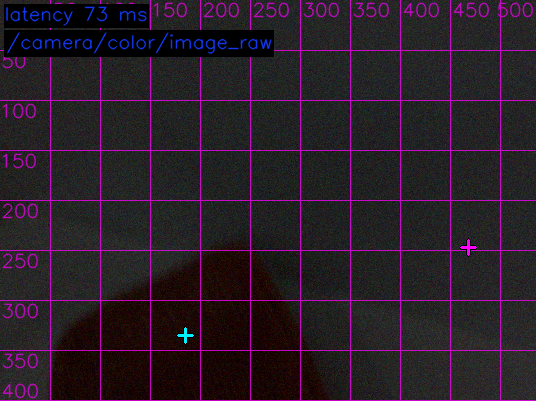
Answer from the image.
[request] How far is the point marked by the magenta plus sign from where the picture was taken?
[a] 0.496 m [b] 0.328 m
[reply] [b]
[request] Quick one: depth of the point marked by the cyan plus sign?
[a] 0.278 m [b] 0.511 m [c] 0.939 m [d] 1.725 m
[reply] [b]
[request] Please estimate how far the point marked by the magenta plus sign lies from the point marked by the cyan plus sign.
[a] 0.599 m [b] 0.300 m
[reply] [b]
